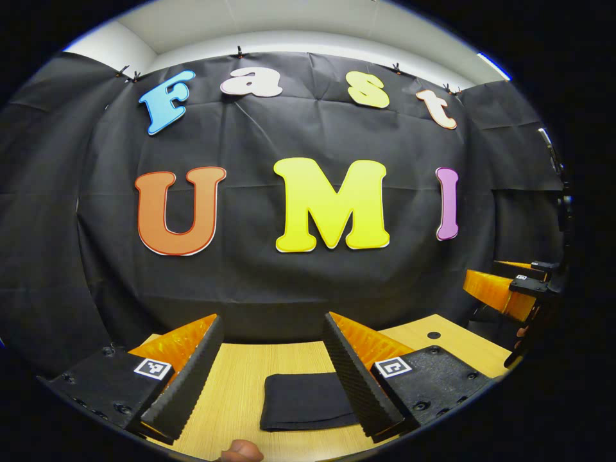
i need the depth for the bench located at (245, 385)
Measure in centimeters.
34.1 cm
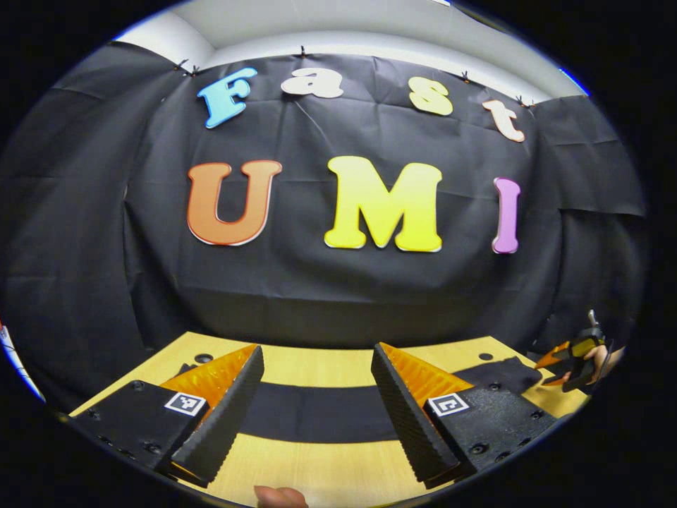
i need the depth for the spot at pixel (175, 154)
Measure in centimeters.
54.7 cm
